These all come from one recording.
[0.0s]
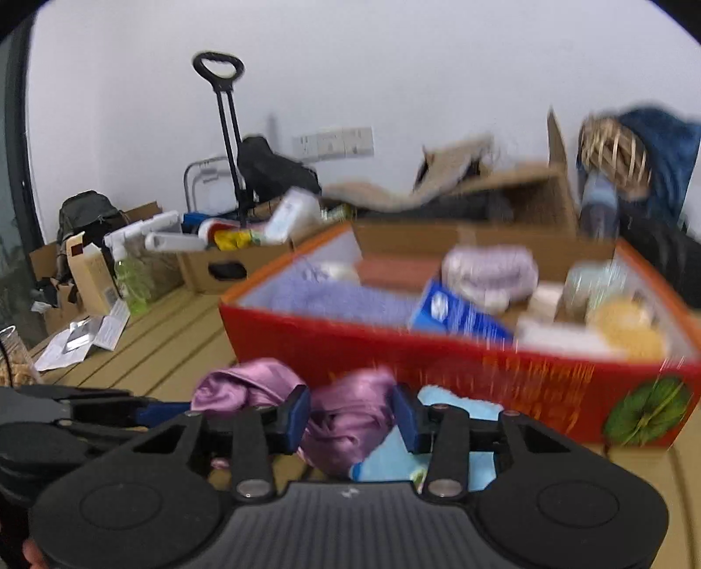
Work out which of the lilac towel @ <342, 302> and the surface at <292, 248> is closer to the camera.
The lilac towel @ <342, 302>.
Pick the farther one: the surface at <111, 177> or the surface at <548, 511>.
The surface at <111, 177>.
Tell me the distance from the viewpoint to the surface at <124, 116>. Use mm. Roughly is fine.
1018 millimetres.
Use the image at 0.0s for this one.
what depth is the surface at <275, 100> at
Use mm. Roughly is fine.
850 millimetres.
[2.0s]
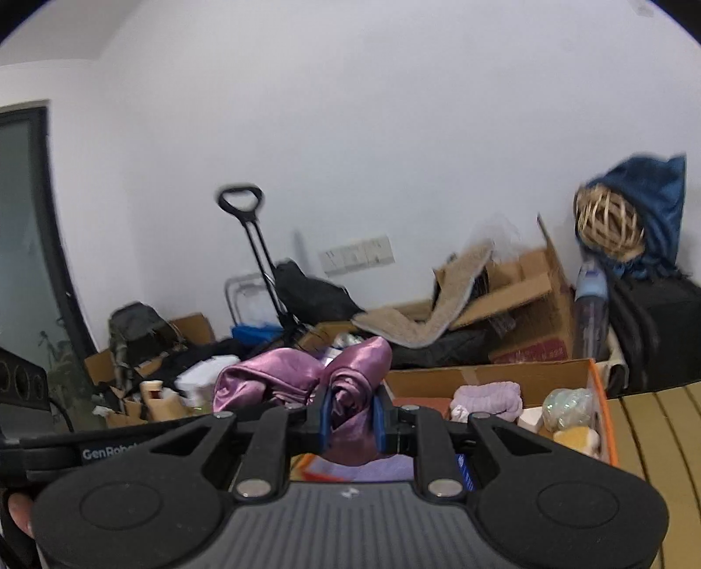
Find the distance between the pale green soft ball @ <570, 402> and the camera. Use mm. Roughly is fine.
308 millimetres.
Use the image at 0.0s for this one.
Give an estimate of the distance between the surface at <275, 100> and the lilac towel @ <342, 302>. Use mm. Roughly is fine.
934 millimetres.
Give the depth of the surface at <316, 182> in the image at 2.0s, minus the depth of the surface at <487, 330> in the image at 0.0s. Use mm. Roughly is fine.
818 millimetres.
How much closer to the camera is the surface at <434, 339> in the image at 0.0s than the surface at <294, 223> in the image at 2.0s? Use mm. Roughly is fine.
958 millimetres.
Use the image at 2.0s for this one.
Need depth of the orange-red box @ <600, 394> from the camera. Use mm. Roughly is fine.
274 millimetres.
